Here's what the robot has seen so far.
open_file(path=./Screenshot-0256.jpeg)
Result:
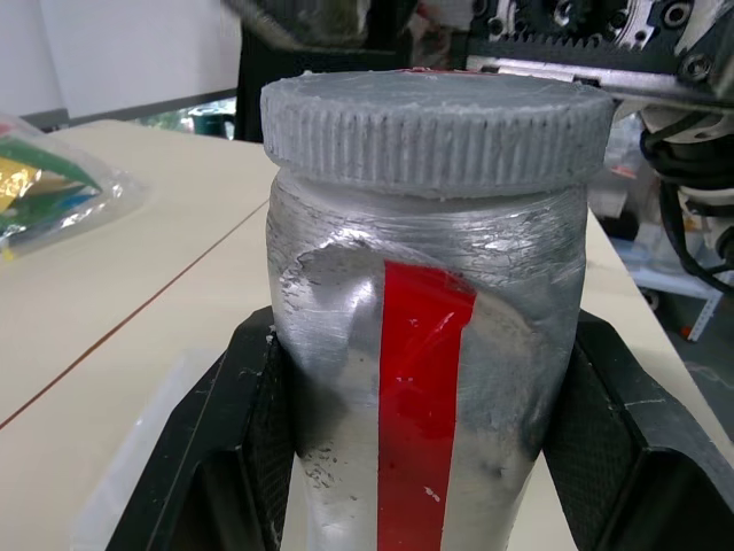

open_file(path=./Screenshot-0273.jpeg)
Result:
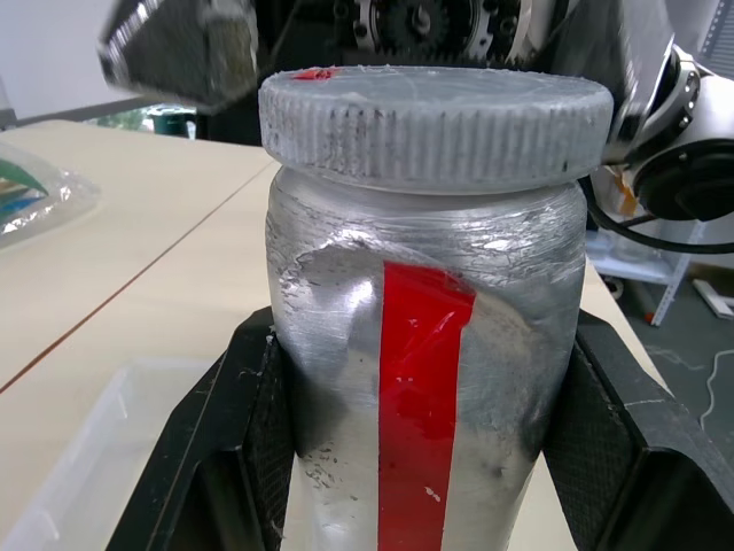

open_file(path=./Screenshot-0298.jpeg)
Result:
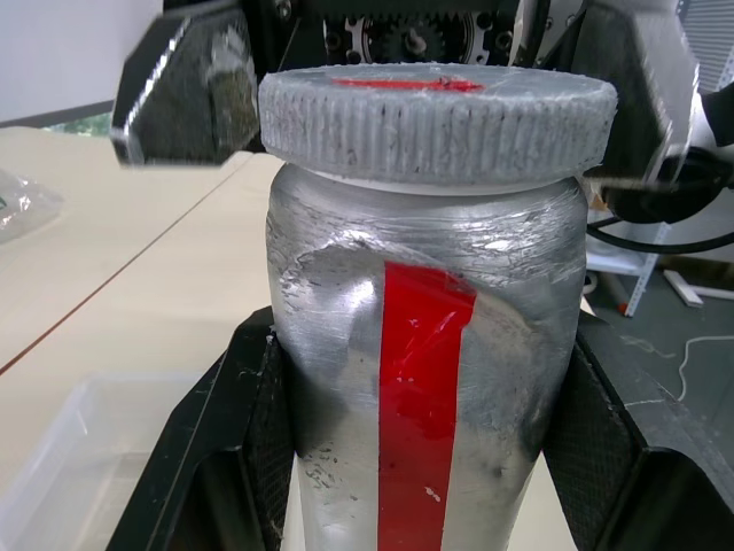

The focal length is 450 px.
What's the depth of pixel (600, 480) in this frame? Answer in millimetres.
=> 63mm.
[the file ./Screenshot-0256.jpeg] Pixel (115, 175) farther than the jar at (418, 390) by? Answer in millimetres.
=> 347mm.
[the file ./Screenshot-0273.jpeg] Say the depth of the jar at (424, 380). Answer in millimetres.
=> 62mm.
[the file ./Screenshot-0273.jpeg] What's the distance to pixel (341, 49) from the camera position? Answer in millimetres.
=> 114mm.
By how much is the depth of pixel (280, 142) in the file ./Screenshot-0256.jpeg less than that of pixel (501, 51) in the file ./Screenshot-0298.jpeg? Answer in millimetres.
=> 41mm.
